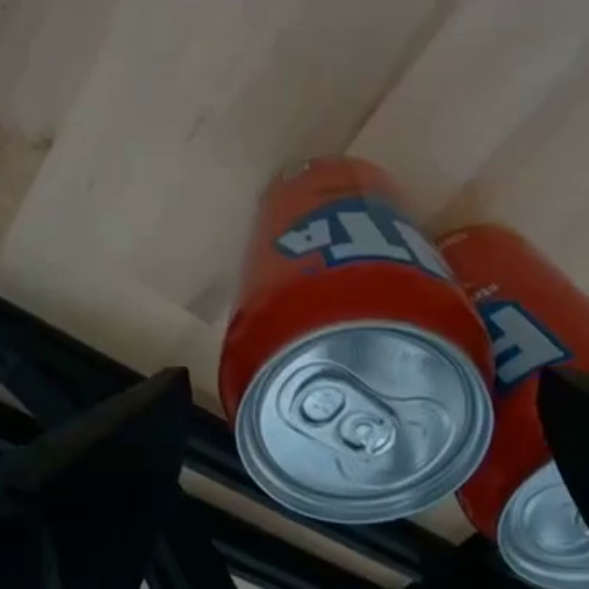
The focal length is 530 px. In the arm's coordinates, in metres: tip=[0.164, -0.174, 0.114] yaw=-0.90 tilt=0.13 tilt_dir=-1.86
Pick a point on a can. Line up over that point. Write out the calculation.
Can: pixel (357, 352)
Going straight down, the gripper lands at: (360, 393)
Gap right in the picture ~ -0.001 m
Gap up in the picture ~ 0.008 m
Picture right, in the arm's axes = (cos(yaw), sin(yaw)) = (cos(-0.90), sin(-0.90)) = (0.622, -0.783)
Picture up, in the arm's axes = (-sin(yaw), cos(yaw)) = (0.783, 0.622)
Move = gap right * picture right + gap up * picture up = -0.001 * (0.622, -0.783) + 0.008 * (0.783, 0.622) = (0.006, 0.006) m
Goal = tip + move = (0.164, -0.174) + (0.006, 0.006) = (0.170, -0.168) m
Distance to move = sqrt(0.006**2 + 0.006**2) = 0.008 m
Lined up before the move (within 0.02 m)? 0.008 < 0.02, so yes
